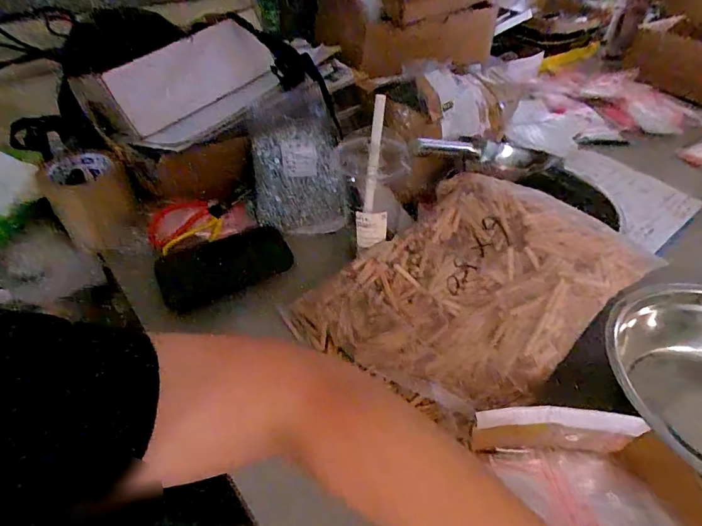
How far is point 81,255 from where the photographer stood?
548mm

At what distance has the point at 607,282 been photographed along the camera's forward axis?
0.442 meters

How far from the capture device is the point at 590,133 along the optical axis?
86.8 centimetres

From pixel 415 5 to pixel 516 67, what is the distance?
1.603 feet

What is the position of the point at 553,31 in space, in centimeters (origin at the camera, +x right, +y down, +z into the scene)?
(52.1, -59.4, 107.8)

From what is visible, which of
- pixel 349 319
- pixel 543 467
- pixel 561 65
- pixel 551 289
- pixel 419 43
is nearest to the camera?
pixel 543 467

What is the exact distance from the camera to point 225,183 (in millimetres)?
588

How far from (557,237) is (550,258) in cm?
3.3

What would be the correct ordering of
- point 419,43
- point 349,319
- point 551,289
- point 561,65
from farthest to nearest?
point 561,65 > point 419,43 > point 349,319 > point 551,289

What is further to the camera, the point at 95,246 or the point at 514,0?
the point at 514,0

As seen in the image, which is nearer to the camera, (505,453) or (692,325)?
(505,453)

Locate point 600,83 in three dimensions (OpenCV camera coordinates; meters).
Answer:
(0.575, -0.414, 0.968)

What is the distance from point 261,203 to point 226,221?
0.059 m

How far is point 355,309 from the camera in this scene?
493 mm

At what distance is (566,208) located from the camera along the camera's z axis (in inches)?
19.07

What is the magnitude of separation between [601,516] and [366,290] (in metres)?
0.301

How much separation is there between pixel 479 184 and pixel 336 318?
0.236 m

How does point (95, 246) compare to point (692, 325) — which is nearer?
point (692, 325)

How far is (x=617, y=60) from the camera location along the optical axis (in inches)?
46.75

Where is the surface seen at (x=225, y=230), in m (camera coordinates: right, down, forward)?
(-0.181, -0.047, 0.604)

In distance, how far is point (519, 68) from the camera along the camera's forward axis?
3.437ft

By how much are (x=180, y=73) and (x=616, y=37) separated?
3.928ft

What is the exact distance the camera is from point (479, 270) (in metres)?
0.470
